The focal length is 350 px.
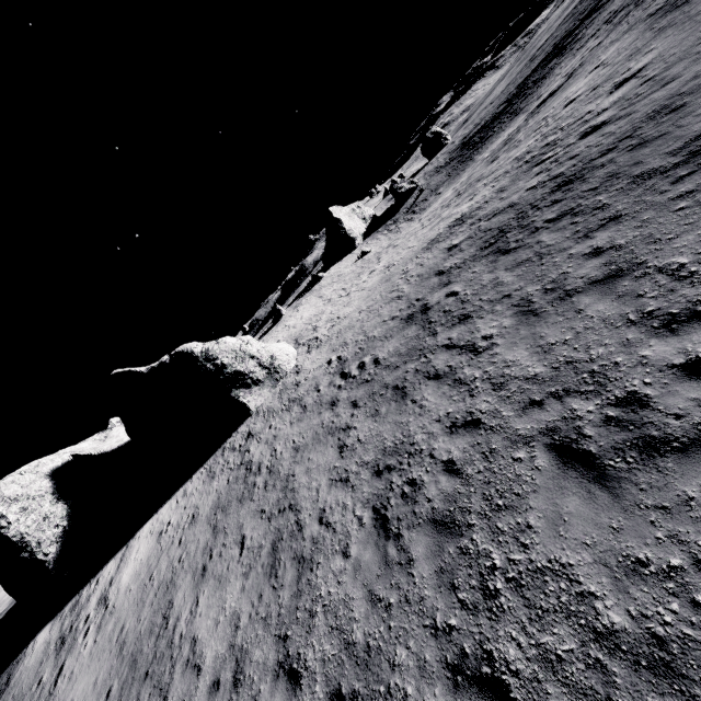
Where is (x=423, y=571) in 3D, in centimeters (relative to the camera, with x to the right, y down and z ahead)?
(123, 372, 591)

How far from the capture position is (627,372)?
5.44 m

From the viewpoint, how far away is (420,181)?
59.4m

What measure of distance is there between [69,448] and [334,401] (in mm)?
20295

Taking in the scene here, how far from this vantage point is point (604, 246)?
779 cm

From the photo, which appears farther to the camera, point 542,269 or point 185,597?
point 185,597

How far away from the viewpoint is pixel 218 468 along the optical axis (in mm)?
18328

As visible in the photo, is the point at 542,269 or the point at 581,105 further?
the point at 581,105

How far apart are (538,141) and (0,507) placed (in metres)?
33.3

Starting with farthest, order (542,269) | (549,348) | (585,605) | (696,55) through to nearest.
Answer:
1. (696,55)
2. (542,269)
3. (549,348)
4. (585,605)

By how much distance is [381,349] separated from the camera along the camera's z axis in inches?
552

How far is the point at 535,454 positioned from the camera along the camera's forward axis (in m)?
5.75

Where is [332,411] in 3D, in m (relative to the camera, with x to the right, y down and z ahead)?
(-0.70, 2.34, 13.48)

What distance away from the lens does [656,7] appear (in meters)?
16.8

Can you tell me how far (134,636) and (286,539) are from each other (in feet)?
25.8

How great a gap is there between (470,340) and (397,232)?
4133cm

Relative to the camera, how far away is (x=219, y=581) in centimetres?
1084

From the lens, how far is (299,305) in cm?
4534

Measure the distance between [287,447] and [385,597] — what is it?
8674 millimetres

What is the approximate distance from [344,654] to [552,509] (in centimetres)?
433

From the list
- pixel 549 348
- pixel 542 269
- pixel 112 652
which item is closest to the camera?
pixel 549 348

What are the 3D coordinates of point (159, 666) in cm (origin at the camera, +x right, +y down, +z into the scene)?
(-544, 899, 998)
